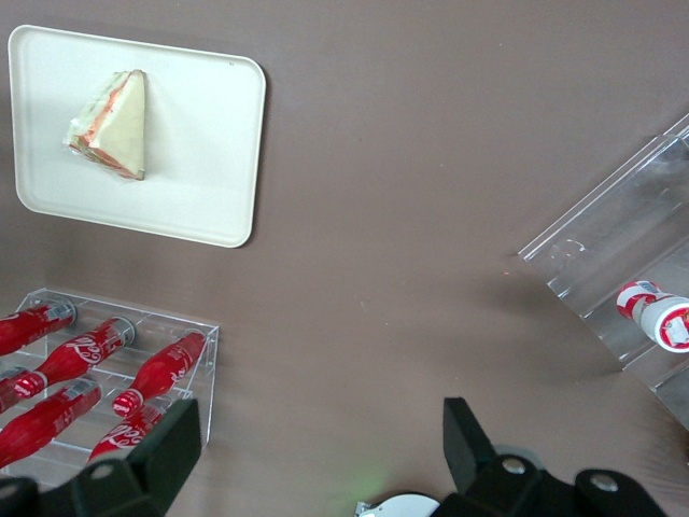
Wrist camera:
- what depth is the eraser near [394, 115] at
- No eraser in view, so I can't say.
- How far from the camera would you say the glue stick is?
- I can't see the glue stick here.
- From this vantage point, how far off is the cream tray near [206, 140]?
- 59.2 cm
